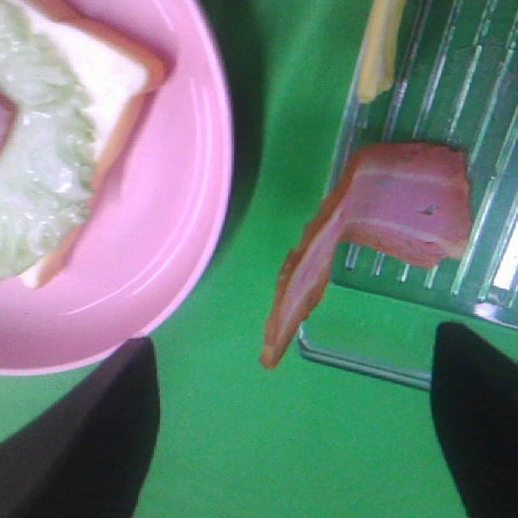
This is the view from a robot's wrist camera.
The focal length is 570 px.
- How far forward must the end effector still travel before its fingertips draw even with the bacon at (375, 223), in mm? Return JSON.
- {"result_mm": 109}
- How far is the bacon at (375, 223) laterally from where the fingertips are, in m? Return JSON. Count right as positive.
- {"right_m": 0.04}
